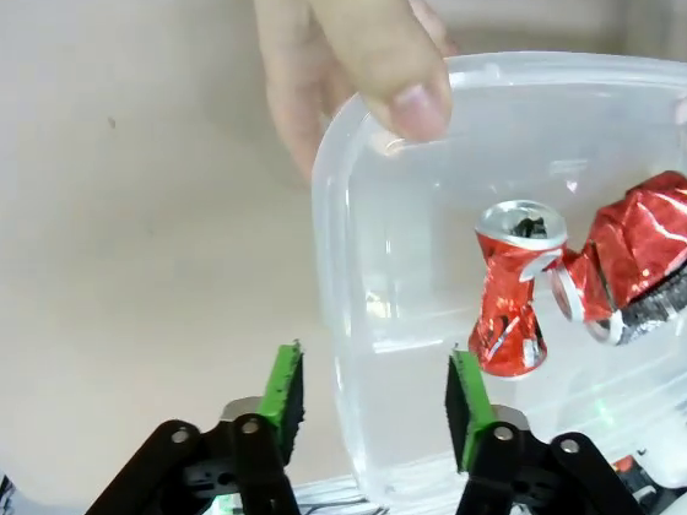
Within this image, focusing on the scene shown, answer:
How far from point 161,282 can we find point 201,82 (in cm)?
16.3

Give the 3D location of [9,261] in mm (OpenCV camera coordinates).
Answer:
(-291, 2, 310)

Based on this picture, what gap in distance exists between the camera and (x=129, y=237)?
0.324 meters

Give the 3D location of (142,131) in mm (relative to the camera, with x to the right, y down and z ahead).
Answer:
(-146, -92, 294)

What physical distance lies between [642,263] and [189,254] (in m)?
0.329

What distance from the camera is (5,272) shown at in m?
0.313

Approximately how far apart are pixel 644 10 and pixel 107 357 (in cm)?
60.8

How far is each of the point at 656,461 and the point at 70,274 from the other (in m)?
0.836

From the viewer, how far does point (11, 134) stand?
269mm

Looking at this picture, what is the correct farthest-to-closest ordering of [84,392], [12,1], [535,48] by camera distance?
1. [84,392]
2. [535,48]
3. [12,1]

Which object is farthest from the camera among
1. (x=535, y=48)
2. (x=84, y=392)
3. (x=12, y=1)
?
(x=84, y=392)

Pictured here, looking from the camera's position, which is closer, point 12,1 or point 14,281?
point 12,1

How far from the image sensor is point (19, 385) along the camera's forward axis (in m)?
0.361

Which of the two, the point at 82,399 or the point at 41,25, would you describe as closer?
the point at 41,25

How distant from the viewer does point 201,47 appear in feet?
0.908

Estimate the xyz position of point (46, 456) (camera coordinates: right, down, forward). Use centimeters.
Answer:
(-35.4, 23.4, 40.6)

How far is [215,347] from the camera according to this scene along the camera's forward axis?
1.248ft

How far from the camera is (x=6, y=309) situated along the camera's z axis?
0.327m

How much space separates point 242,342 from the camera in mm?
383

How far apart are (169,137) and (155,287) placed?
12.5 cm

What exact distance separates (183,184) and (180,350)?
5.98 inches

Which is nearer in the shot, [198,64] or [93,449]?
[198,64]

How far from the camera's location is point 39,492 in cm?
42.9
